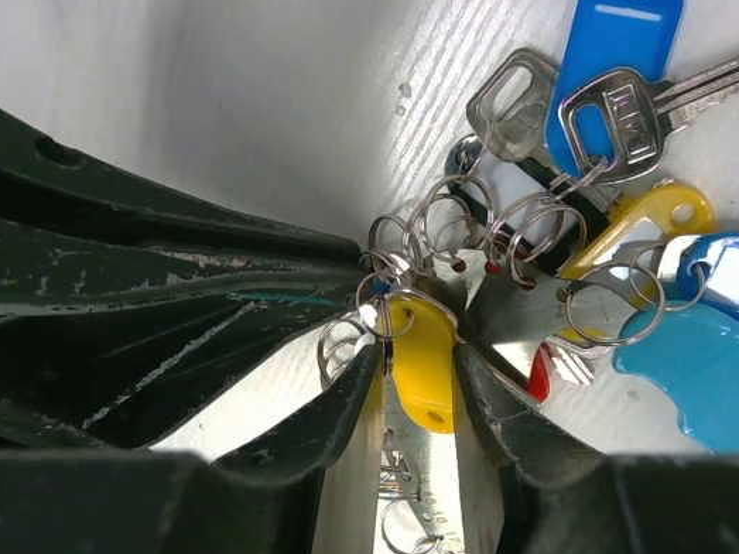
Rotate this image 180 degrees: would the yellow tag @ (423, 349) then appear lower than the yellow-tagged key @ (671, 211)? no
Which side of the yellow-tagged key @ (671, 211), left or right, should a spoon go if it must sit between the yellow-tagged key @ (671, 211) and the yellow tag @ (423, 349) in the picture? left
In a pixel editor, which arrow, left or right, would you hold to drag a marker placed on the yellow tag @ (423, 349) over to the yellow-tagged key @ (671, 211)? right
